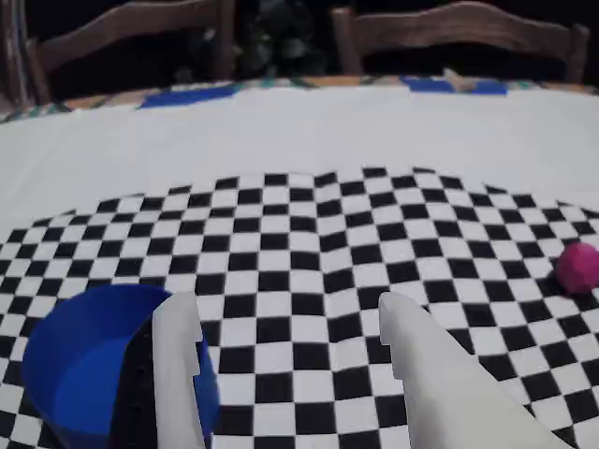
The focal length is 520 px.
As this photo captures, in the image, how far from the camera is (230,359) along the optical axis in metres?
0.264

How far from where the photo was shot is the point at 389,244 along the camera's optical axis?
34.1 cm

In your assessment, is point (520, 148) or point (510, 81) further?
point (510, 81)

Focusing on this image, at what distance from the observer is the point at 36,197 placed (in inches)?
15.74

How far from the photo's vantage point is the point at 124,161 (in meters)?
0.448

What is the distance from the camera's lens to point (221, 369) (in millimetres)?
259

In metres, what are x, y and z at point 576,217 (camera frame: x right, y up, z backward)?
(0.196, 0.003, -0.378)

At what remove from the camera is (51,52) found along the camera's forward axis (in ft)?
2.136

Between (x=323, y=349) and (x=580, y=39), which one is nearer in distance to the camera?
(x=323, y=349)

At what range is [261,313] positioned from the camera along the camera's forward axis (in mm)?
291

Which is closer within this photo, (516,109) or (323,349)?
(323,349)

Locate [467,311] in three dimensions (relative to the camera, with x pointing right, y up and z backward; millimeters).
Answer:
(77, -54, -291)

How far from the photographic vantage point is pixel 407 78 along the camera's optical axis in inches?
24.04

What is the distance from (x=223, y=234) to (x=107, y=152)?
20.4 cm

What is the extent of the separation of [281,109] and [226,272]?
0.842ft

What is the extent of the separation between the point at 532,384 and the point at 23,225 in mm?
401

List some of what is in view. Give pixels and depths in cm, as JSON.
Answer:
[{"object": "white cloth", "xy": [299, 130], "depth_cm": 49.1}]

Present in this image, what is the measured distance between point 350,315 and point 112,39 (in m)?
0.668
